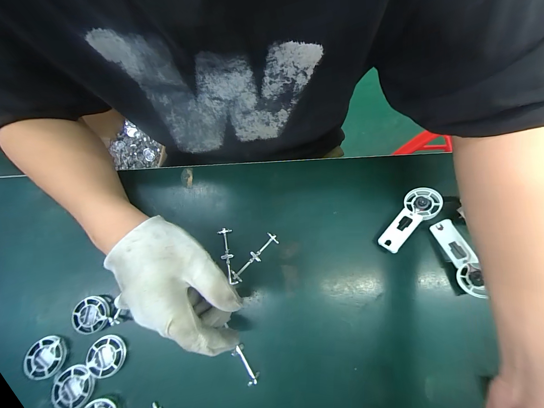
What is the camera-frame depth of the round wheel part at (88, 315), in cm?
26.4
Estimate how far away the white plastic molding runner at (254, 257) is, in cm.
29.1
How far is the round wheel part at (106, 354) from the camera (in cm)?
25.4
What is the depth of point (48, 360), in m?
0.249
